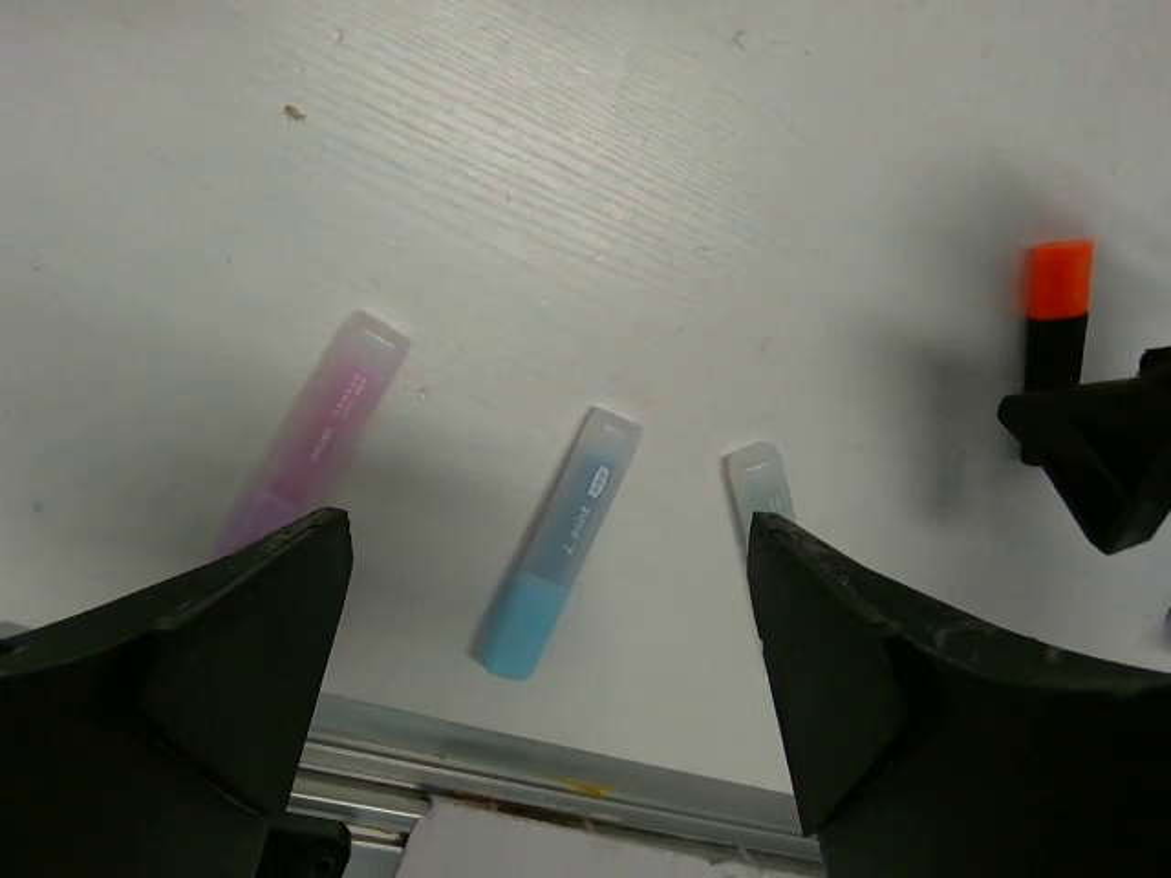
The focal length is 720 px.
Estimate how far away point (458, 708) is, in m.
0.31
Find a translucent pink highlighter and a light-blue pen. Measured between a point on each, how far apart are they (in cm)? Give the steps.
Translucent pink highlighter: pixel (359, 364), depth ≈ 25.8 cm
Light-blue pen: pixel (522, 622), depth ≈ 29.1 cm
Offset across the image ≈ 11.5 cm
Depth offset = 29.1 − 25.8 = 3.3 cm
Distance = √(offset across the image² + depth offset²) = √(11.5² + 3.3²) = 12.0 cm
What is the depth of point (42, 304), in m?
0.23
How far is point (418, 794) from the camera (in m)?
0.32
